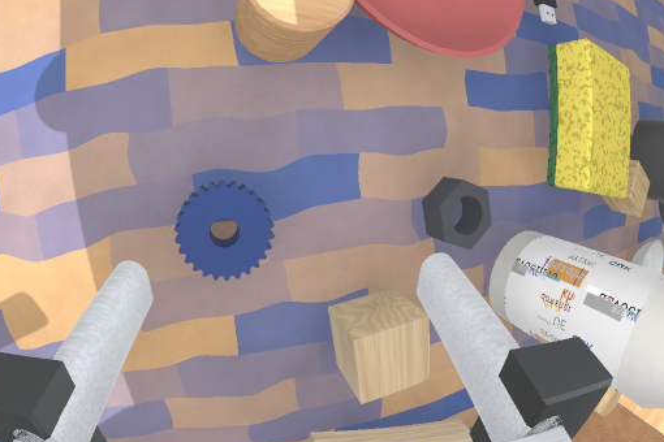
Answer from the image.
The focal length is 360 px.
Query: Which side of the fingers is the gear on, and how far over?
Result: left 0.9 in
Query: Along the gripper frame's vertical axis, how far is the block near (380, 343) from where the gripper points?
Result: down 1.4 in
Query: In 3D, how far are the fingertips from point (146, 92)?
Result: 3.9 in
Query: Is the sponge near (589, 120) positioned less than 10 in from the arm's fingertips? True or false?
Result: true
